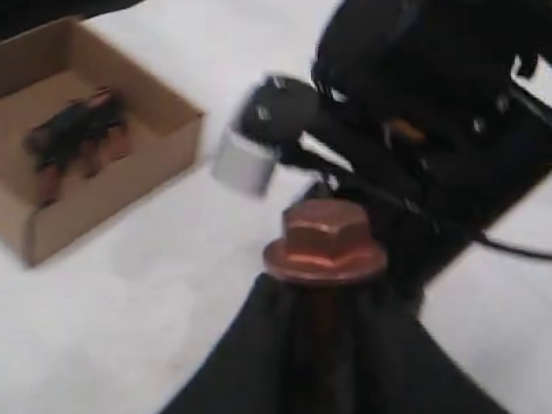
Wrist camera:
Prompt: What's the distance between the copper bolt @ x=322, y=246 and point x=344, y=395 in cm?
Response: The segment joining the copper bolt @ x=322, y=246 and point x=344, y=395 has a length of 2.3 cm.

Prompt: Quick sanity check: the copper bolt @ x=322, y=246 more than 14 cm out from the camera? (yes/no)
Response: No.

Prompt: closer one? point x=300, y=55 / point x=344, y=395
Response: The nearer to the camera, of point x=300, y=55 and point x=344, y=395, is point x=344, y=395.

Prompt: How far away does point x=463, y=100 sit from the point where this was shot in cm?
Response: Looking through the camera, point x=463, y=100 is about 27.1 cm away.

